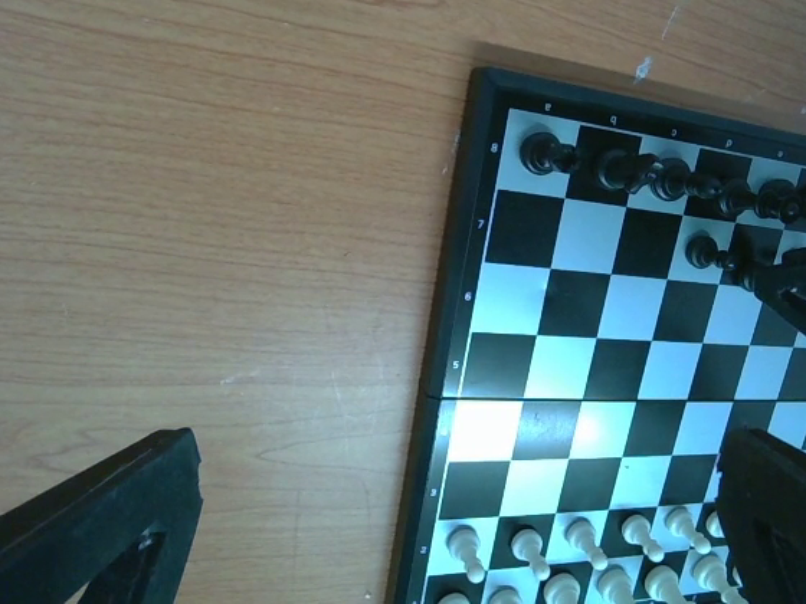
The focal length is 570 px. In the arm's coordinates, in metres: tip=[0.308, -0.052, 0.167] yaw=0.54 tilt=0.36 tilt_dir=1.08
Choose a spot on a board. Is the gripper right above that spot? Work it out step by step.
Board: at (593, 365)
Spot straight below the gripper: (345, 257)
Offset right in the image ≈ 0.113 m
Offset up in the image ≈ -0.058 m
Image right, in the arm's axes = (cos(yaw), sin(yaw)) = (cos(0.54), sin(0.54)) = (0.858, 0.514)
Image up, in the arm's axes = (-sin(yaw), cos(yaw)) = (-0.514, 0.858)
Move = offset right × image right + offset up × image up = 0.113 × (0.858, 0.514) + (-0.058) × (-0.514, 0.858) = (0.127, 0.008) m
New position = tip + move = (0.308, -0.052) + (0.127, 0.008) = (0.435, -0.044) m
Length of the move = √(0.127² + 0.008²) = 0.127 m
Lined up (within 0.02 m)? 0.127 ≥ 0.02, so no
